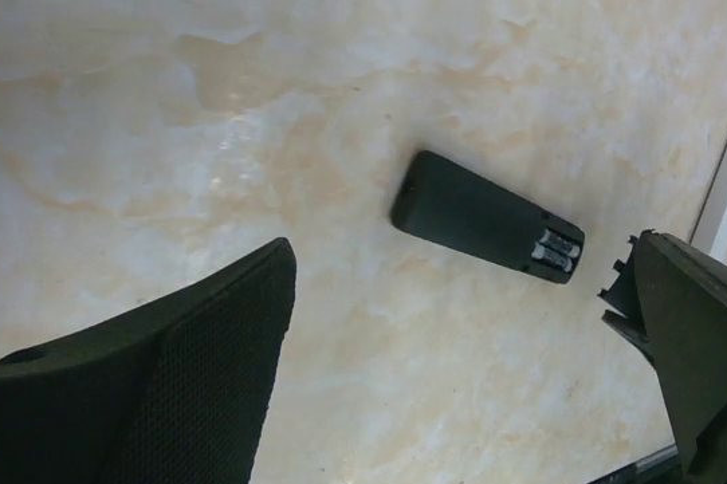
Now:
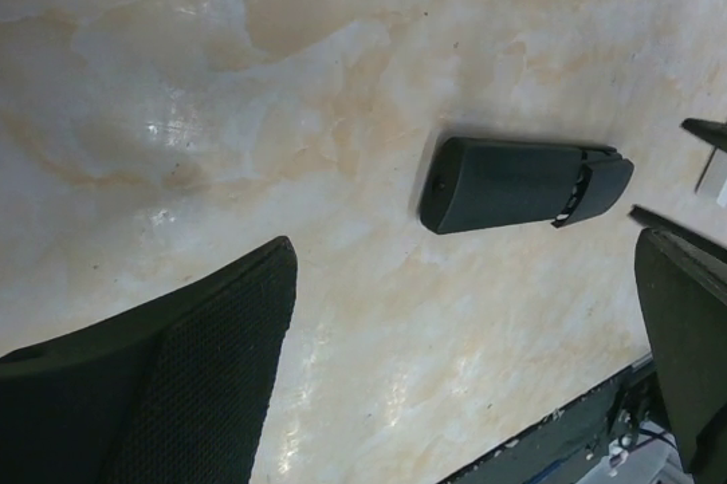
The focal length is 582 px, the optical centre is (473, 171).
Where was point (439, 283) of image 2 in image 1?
[389, 338]
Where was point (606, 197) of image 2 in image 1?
[562, 266]
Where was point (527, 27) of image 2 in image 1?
[458, 104]
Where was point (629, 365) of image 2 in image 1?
[632, 463]
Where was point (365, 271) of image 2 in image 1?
[311, 316]
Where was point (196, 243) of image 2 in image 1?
[148, 269]
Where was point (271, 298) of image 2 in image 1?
on the gripper
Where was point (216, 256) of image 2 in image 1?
[166, 284]
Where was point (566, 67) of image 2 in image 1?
[505, 142]
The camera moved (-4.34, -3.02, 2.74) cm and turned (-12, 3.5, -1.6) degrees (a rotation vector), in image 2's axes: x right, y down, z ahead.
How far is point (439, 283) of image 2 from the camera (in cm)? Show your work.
In image 1: (389, 338)
Lens distortion: small
Corrected for the turn = (389, 338) rotated by (12, -3.5, 1.6) degrees = (353, 210)
Parallax in x = 353 - 439 = -86 px
Pixels from centre = 353 - 473 = -120 px
Depth = (focal length * move right - pixels from centre * move ahead) / parallax = (582 * (-4.34) - (-120) * 2.74) / (-86) = (-2525.88 - (-328.8)) / (-86) = -2197.08 / (-86) = 25.5 cm
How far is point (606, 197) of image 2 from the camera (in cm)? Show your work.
In image 1: (562, 266)
Lens distortion: small
Corrected for the turn = (562, 266) rotated by (12, -3.5, 1.6) degrees = (524, 145)
Parallax in x = 524 - 606 = -82 px
Pixels from centre = 524 - 473 = 51 px
Depth = (focal length * move right - pixels from centre * move ahead) / parallax = (582 * (-4.34) - 51 * 2.74) / (-82) = (-2525.88 - 139.74) / (-82) = -2665.62 / (-82) = 32.5 cm
